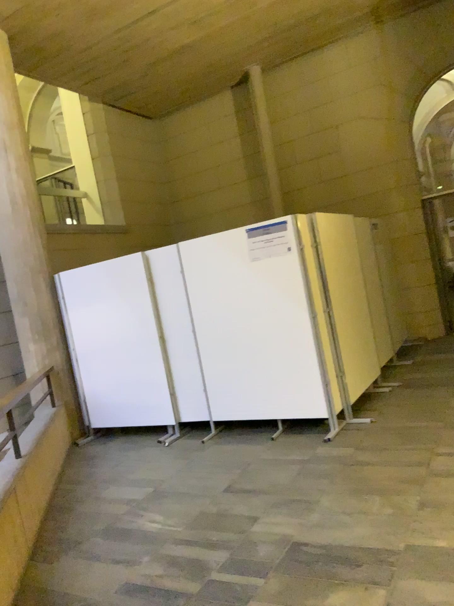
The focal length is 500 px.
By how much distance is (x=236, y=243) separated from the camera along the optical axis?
4.64 m

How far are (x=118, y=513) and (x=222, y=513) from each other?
0.80m

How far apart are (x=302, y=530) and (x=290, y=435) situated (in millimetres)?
1652

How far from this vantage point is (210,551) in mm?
2818

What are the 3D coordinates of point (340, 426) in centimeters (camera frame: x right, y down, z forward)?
(101, 115, 447)

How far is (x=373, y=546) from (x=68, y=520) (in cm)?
213

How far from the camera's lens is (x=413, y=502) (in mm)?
2955

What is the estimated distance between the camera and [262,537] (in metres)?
2.86

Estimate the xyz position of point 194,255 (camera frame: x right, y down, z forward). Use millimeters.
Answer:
(-308, -391, 4859)

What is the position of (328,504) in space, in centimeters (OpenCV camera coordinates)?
(63, 128, 311)

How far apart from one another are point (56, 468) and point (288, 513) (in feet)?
7.68

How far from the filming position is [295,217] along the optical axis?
14.8 feet

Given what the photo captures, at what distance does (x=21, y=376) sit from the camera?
13.8 feet

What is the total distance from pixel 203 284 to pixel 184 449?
1549mm

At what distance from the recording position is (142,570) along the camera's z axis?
2.76 m

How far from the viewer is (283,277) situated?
4453 millimetres

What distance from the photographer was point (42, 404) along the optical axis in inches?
177

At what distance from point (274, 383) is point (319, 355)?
0.51 metres
